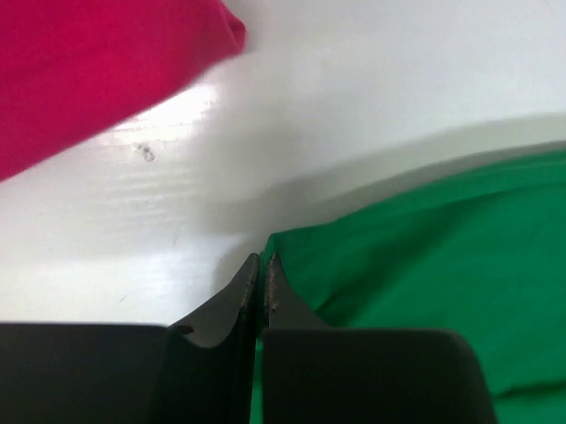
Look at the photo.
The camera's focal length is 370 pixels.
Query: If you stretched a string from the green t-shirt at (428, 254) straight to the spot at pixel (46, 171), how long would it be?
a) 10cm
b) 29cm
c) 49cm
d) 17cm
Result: d) 17cm
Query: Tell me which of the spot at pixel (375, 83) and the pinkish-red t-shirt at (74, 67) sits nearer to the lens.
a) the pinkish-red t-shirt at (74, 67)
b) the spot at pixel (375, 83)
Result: a) the pinkish-red t-shirt at (74, 67)
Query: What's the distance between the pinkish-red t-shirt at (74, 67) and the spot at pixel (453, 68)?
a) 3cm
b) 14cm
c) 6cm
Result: b) 14cm
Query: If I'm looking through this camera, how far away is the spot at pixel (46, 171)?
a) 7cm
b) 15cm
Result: b) 15cm
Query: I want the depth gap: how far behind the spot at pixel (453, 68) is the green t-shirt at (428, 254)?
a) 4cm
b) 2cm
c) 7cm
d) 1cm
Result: b) 2cm
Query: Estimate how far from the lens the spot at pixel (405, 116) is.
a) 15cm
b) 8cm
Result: a) 15cm
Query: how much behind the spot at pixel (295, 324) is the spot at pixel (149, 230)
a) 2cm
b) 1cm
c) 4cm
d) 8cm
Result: d) 8cm
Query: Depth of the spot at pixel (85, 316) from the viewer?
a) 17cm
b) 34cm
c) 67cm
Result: a) 17cm
